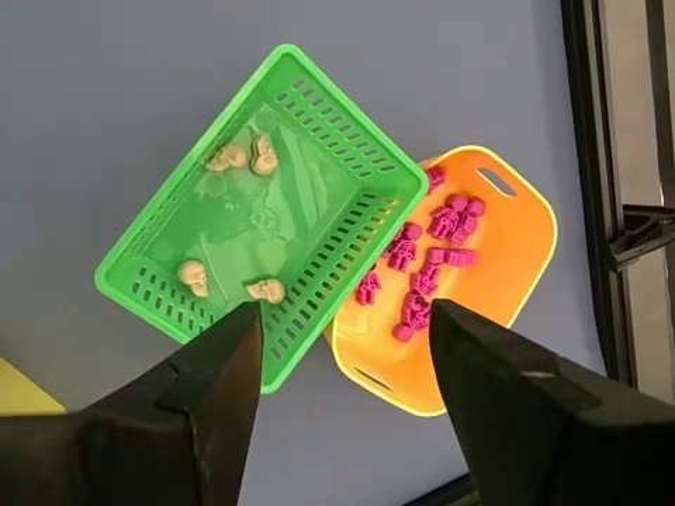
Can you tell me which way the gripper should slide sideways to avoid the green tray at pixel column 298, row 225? right
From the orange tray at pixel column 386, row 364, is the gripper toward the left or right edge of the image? left
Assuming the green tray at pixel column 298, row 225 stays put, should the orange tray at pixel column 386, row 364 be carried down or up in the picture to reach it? up
